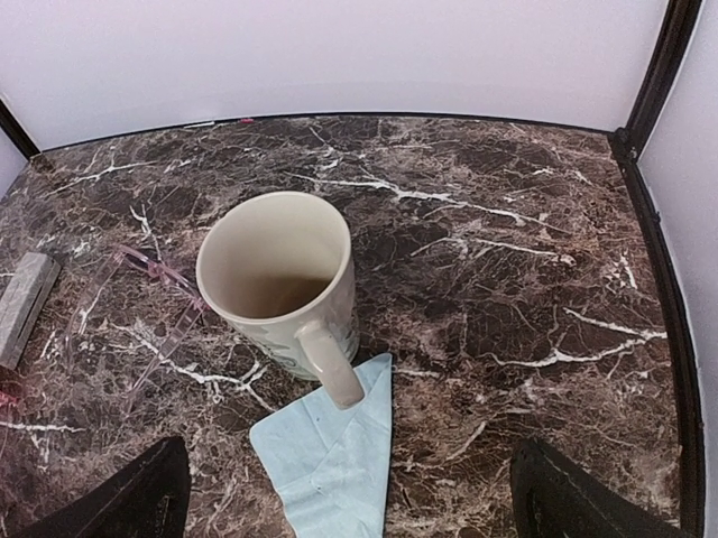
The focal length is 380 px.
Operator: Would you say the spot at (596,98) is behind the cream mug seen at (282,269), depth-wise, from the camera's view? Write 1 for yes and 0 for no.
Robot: 1
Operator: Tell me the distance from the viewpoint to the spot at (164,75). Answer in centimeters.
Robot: 50.3
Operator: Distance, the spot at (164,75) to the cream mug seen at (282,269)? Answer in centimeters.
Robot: 44.9
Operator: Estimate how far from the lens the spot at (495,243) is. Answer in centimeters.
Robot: 36.1
